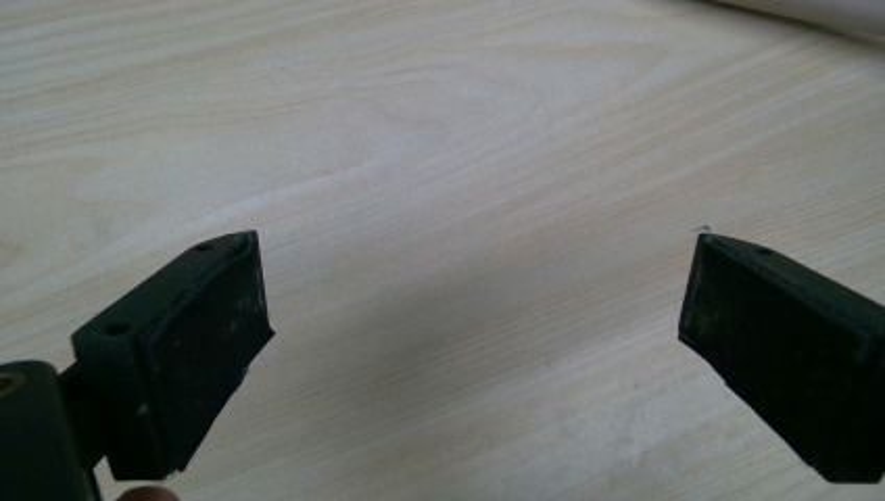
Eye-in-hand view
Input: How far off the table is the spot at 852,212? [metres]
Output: 0.000 metres
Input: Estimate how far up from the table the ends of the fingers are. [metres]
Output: 0.045 metres
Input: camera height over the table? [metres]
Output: 0.153 metres
